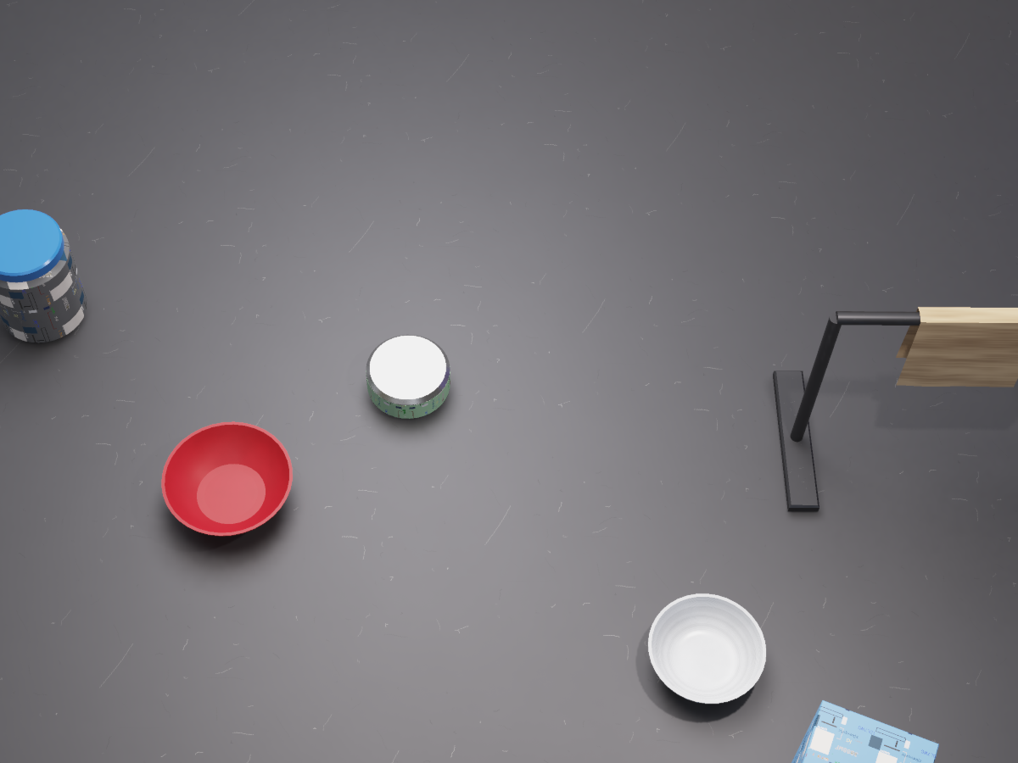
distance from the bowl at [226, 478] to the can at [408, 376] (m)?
0.21

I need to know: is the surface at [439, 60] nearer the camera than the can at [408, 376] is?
No.

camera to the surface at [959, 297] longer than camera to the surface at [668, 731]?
Yes.

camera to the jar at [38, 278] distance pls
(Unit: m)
1.62

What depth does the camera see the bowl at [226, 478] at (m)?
1.62

